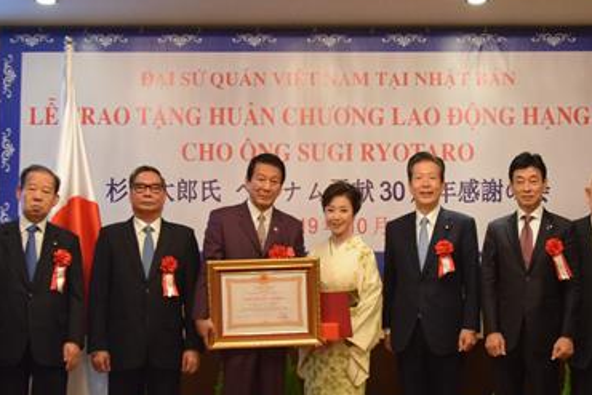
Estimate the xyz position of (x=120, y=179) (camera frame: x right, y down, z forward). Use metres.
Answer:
(-1.11, -0.11, 5.75)

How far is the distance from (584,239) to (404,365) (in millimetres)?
1022

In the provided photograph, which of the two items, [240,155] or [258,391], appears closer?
[258,391]

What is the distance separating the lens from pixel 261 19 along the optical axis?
575 centimetres

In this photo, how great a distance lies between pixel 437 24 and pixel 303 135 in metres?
1.12

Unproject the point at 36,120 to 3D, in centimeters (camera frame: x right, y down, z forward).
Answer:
(-166, -49, 580)

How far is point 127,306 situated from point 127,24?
8.21 ft

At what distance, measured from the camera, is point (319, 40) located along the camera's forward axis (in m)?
5.80

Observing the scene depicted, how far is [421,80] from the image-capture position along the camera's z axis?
18.8ft

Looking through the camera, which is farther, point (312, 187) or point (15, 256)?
point (312, 187)

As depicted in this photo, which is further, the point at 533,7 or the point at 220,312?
the point at 533,7

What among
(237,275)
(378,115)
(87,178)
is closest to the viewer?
(237,275)

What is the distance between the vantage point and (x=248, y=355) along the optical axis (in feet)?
13.0

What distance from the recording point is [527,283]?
3.95 meters

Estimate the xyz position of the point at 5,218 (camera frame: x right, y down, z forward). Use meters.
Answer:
(-1.83, 0.13, 5.72)

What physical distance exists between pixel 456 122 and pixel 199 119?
1.64 metres

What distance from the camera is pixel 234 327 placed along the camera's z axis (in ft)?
12.9

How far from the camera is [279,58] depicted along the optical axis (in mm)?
5800

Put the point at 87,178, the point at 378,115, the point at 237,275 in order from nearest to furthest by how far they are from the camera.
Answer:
the point at 237,275, the point at 87,178, the point at 378,115

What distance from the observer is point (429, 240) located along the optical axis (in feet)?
13.3

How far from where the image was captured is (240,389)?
13.0 ft

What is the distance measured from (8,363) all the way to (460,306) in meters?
1.99

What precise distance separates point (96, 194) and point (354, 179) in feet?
5.35
